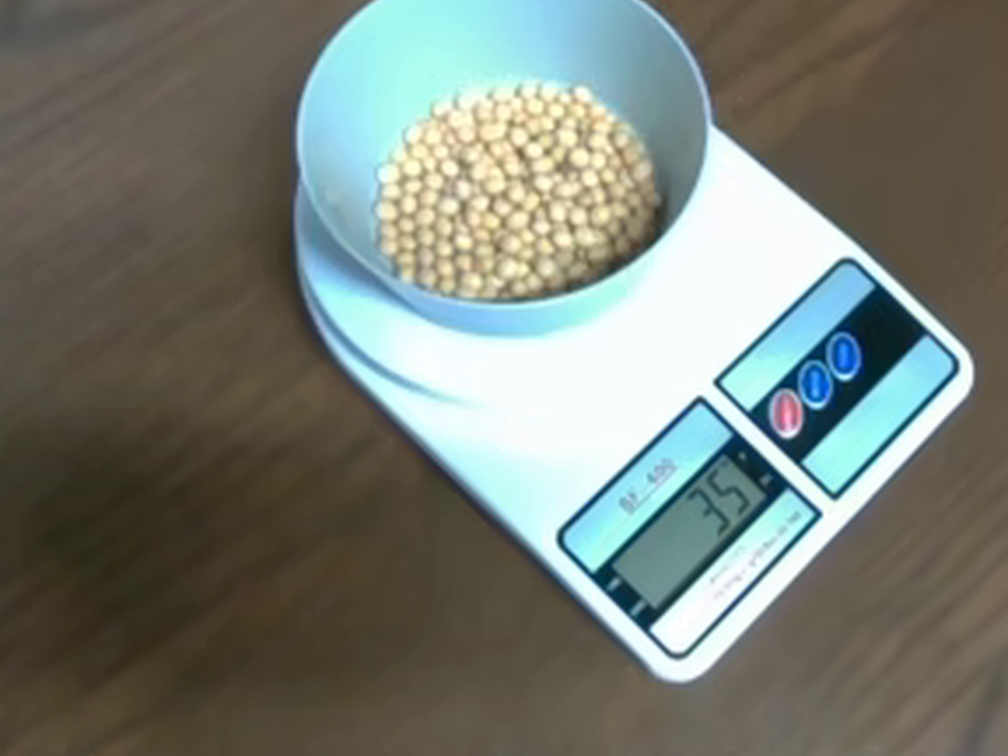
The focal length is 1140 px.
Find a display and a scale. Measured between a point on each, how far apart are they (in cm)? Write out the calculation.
Display: pixel (719, 498), depth ≈ 36.4 cm
Scale: pixel (673, 439), depth ≈ 36.6 cm
Gap in the image plane ≈ 2.4 cm
Depth gap = 36.6 - 36.4 = 0.2 cm
Straight-line distance = √(gap in the image plane² + depth gap²) = √(2.4² + 0.2²) = 2.4 cm
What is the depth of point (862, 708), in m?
0.362
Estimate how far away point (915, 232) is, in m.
0.419
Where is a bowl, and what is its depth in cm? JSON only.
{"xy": [495, 22], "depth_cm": 36.0}
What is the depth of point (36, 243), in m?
0.403
